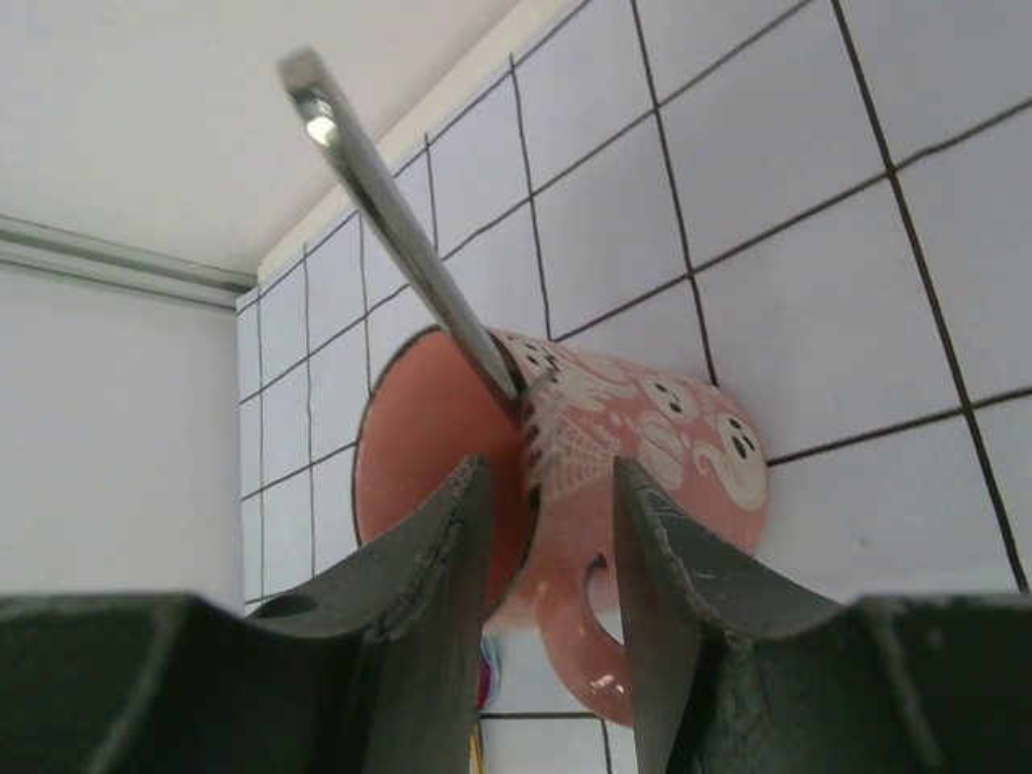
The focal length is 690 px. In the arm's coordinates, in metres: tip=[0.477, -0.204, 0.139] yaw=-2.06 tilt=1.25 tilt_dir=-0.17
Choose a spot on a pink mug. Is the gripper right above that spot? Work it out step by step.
Pink mug: pixel (618, 410)
Going straight down, the gripper lands at: (801, 503)
Gap right in the image ≈ -0.014 m
Gap up in the image ≈ 0.022 m
Image right, in the arm's axes = (cos(yaw), sin(yaw)) = (cos(-2.06), sin(-2.06)) = (-0.470, -0.883)
Image up, in the arm's axes = (-sin(yaw), cos(yaw)) = (0.883, -0.470)
Move = gap right * image right + gap up * image up = -0.014 * (-0.470, -0.883) + 0.022 * (0.883, -0.470) = (0.026, 0.002) m
New position = tip + move = (0.477, -0.204) + (0.026, 0.002) = (0.503, -0.202) m
Length of the move = sqrt(0.026^2 + 0.002^2) = 0.026 m
Lined up (within 0.02 m)? 0.026 >= 0.02, so no
